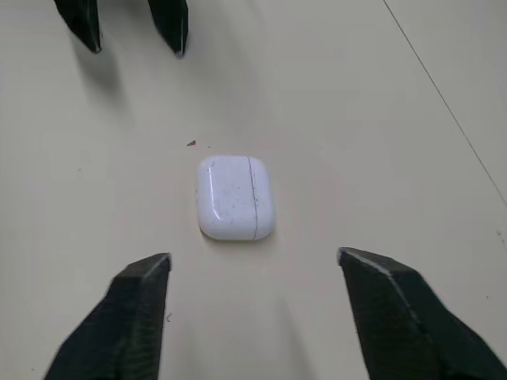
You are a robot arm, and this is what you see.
range to the case @ (236, 196): 0.209 m
true width of the case @ (236, 196): 0.045 m
